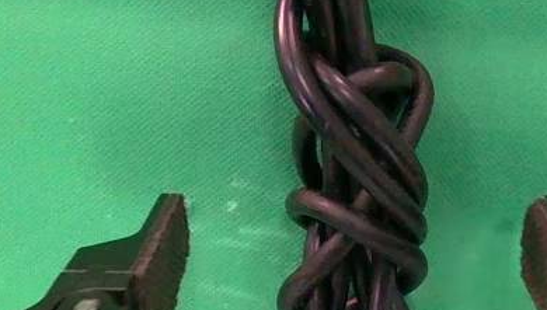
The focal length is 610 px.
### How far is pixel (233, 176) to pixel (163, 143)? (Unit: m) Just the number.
0.023

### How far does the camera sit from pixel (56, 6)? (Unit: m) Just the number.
0.184

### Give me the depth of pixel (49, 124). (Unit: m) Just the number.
0.188

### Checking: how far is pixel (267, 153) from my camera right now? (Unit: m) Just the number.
0.180

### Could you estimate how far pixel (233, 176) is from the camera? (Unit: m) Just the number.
0.182

